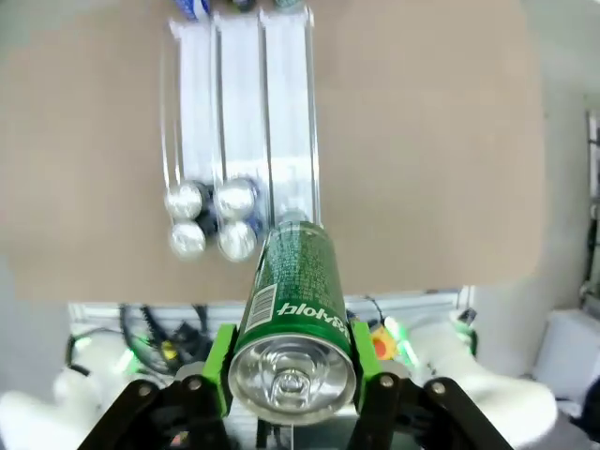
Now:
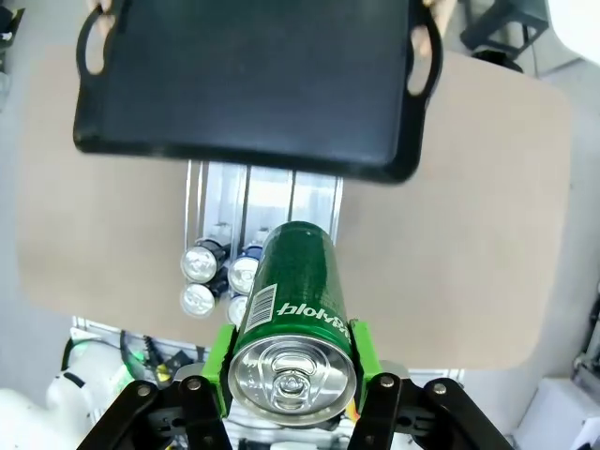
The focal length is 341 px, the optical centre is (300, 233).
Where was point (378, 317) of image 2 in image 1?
[375, 241]
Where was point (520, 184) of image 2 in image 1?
[491, 92]
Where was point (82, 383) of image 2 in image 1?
[88, 372]
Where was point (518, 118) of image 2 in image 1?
[477, 31]
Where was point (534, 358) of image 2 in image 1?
[540, 291]
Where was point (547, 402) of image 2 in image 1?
[561, 333]
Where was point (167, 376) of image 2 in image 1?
[173, 352]
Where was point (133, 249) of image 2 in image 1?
[119, 217]
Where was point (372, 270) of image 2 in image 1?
[360, 193]
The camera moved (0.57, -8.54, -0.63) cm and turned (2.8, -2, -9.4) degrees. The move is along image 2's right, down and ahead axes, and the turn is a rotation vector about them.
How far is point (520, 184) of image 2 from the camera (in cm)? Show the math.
Match in image 1: (491, 92)
Lens distortion: too large to triangulate
Estimated depth ~ 54.2 cm
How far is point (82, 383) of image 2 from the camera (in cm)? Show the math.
Match in image 1: (88, 372)
Lens distortion: too large to triangulate
Estimated depth ~ 60.2 cm
